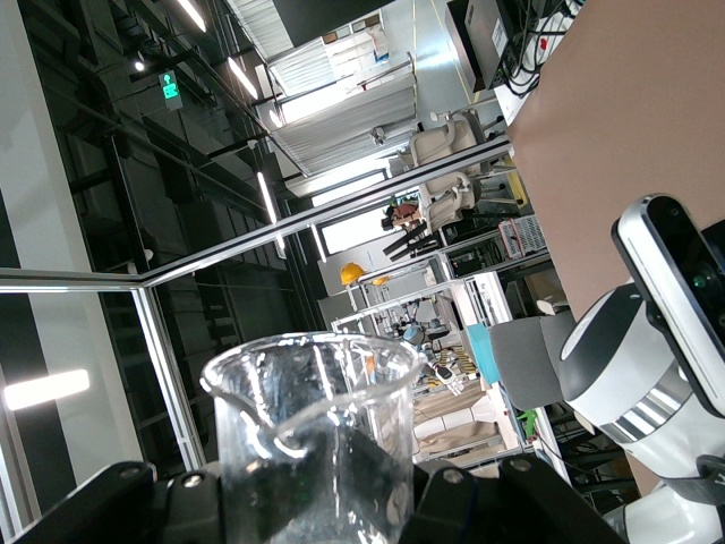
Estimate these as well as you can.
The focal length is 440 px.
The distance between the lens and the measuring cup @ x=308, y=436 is 97 mm.
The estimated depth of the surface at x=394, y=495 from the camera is 99 mm.
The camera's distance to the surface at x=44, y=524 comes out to 80 mm.
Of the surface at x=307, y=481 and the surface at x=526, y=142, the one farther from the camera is the surface at x=526, y=142.
